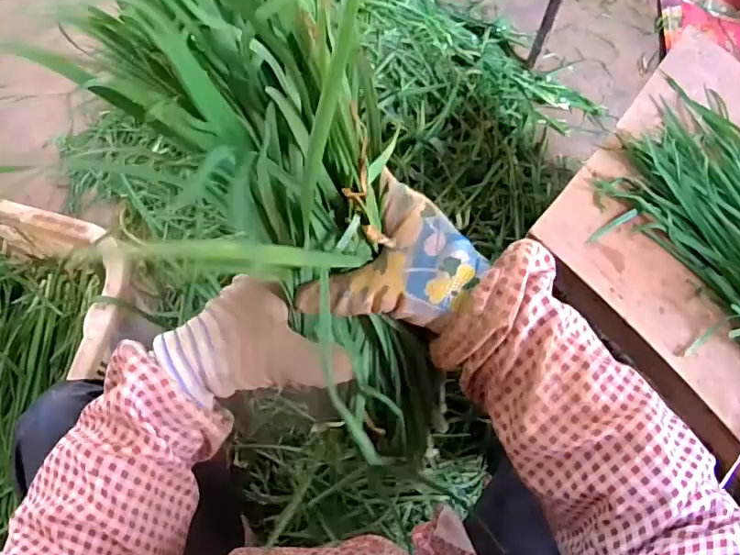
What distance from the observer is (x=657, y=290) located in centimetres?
53.5

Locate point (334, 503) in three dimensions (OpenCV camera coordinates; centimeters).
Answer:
(-3.8, 31.4, 74.1)

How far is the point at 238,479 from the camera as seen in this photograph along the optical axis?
2.678ft

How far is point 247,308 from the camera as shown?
327 millimetres

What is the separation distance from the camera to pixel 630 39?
1198 mm

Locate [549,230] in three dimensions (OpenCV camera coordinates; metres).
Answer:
(0.187, -0.044, 0.562)

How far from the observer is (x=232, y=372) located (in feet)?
1.036

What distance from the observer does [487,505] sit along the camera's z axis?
49.7cm

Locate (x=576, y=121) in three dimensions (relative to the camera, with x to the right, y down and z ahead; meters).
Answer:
(0.449, -0.313, 1.106)

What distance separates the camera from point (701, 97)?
63.3 centimetres

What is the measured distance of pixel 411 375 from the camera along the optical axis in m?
0.384

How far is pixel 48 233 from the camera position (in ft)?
2.030
